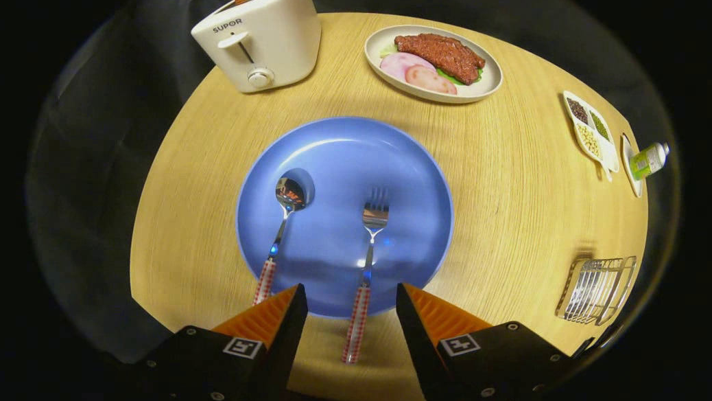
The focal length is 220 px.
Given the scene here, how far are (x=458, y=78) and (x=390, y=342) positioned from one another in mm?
381

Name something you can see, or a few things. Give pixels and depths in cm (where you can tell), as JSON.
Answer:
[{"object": "white toaster", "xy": [259, 38], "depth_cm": 17.0}, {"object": "wire cutlery holder", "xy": [597, 289]}, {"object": "spoon", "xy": [282, 224], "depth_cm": 21.6}, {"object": "fork", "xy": [373, 228], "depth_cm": 21.2}, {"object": "round blue plate", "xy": [413, 169], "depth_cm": 21.8}, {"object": "green tube", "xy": [649, 161]}]

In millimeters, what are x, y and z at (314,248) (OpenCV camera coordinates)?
(-40, 54, 213)

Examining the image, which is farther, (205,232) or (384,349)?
(205,232)

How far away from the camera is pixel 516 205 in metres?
0.21

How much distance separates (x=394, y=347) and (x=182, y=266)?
29.6 centimetres

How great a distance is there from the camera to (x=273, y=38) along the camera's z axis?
177mm

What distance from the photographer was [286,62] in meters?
0.22

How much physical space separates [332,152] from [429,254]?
0.15 m

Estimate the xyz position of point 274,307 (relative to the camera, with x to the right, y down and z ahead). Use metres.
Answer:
(-0.046, 0.070, 0.108)

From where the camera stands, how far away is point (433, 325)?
0.288ft

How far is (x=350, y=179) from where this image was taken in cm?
22.7

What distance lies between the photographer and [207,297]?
0.719 ft

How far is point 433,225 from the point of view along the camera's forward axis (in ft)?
0.65

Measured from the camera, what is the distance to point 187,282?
8.89 inches

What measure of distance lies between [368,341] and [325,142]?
0.820 feet

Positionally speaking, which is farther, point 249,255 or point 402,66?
point 402,66

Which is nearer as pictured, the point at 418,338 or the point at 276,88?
the point at 418,338
